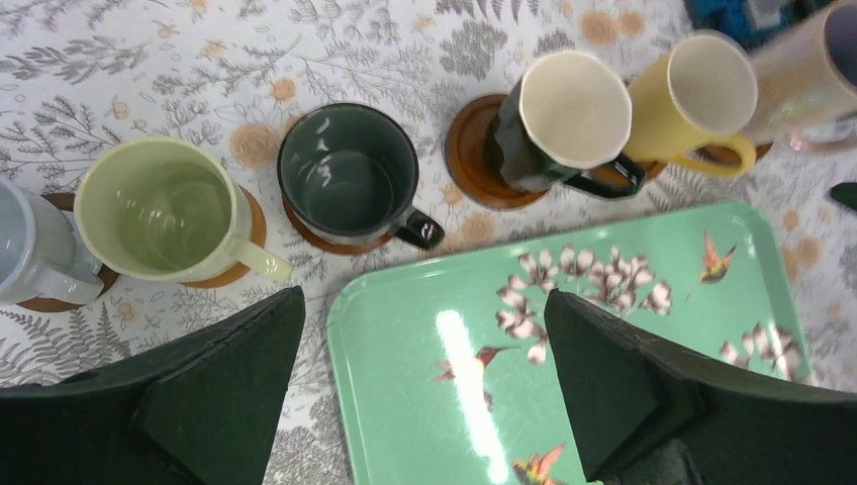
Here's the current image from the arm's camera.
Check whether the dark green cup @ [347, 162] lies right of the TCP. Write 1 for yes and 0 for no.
0
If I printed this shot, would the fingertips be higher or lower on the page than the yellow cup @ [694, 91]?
Lower.
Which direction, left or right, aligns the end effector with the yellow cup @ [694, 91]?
Right.
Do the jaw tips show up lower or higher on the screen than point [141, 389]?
Higher.
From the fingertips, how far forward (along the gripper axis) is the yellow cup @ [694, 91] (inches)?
10.1 inches.
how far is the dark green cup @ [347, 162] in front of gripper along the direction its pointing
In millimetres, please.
206 millimetres.
